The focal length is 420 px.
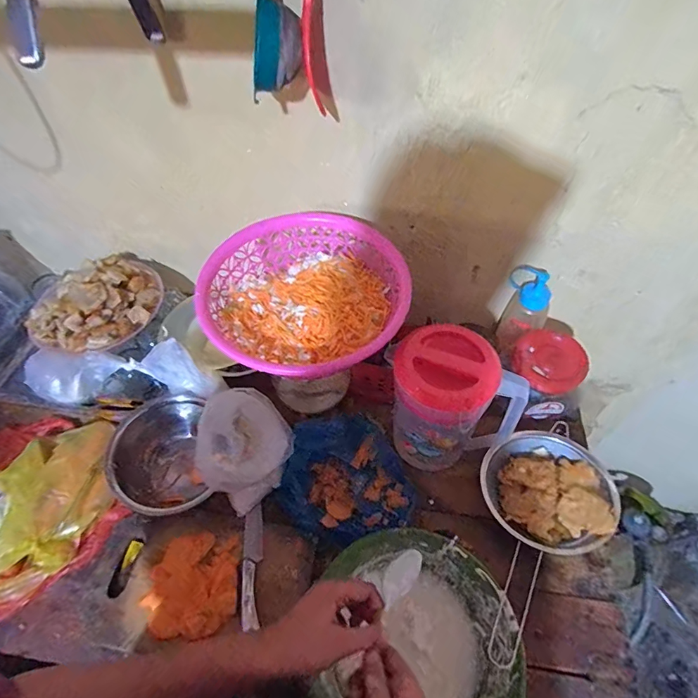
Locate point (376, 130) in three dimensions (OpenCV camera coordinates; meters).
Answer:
(0.035, -0.279, 0.537)

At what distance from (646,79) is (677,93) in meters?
0.039

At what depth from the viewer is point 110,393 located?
73.1 cm

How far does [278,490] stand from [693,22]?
72.9 cm

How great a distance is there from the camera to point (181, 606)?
547 millimetres

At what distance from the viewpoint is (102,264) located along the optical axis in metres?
0.737

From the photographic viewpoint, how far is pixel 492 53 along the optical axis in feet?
1.469

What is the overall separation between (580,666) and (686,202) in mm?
604

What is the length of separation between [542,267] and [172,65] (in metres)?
0.582

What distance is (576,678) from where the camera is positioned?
0.520 m

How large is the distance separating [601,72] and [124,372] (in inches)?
30.67

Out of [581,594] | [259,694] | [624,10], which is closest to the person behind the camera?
[259,694]

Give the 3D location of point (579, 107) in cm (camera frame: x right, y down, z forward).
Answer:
(26.0, -27.3, 47.5)

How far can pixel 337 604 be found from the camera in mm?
401

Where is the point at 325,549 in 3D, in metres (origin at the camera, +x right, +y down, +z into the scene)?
(-0.034, 0.286, 0.600)

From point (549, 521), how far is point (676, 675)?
1.083 m

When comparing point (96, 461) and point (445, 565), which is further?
point (96, 461)

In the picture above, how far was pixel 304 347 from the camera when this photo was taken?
526mm

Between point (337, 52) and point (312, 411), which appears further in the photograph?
point (312, 411)

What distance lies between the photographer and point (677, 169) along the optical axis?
20.14 inches

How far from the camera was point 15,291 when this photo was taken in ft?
2.748

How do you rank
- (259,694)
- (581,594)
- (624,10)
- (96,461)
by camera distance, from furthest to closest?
(96,461) → (581,594) → (624,10) → (259,694)
